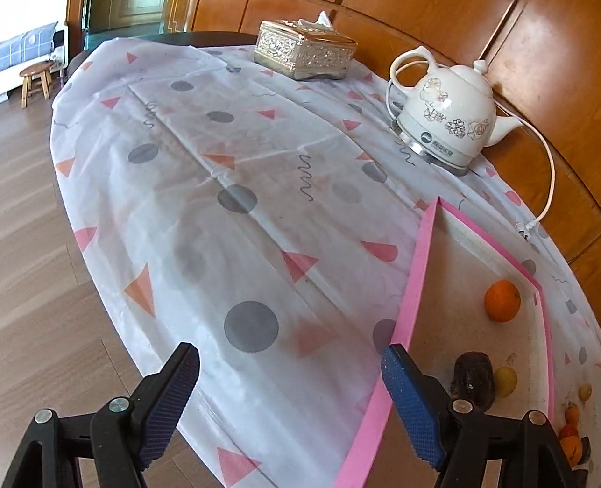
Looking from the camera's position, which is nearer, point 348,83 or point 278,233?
point 278,233

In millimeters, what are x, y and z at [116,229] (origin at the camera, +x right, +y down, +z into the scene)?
(-137, -13, 183)

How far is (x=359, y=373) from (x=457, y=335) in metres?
0.10

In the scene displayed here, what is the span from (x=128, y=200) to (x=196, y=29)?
128.5 cm

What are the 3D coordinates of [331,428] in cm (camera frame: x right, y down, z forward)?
(1.8, 10.2, 13.5)

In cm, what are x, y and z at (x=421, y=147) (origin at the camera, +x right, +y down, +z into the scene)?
(19.3, -15.7, 41.1)

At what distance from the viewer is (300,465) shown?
12.3 centimetres

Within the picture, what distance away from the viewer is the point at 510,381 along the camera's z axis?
0.16m

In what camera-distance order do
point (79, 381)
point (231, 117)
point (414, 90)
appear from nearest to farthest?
point (231, 117), point (414, 90), point (79, 381)

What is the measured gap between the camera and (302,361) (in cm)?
15.4

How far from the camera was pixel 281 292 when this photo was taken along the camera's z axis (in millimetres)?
178

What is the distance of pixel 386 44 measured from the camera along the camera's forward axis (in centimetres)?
52.1

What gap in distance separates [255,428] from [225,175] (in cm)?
19.1

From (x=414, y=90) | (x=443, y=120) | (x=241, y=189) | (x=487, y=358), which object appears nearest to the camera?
(x=487, y=358)

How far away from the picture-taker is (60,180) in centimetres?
19.6

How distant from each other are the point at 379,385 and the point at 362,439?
0.04 metres

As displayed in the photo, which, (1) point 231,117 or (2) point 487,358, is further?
(1) point 231,117

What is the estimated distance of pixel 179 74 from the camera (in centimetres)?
35.8

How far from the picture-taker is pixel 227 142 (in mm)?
266

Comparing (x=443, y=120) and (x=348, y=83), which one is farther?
(x=348, y=83)

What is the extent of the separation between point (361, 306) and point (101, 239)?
199 mm

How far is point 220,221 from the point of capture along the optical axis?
0.650 feet

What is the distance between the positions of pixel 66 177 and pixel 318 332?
261 millimetres
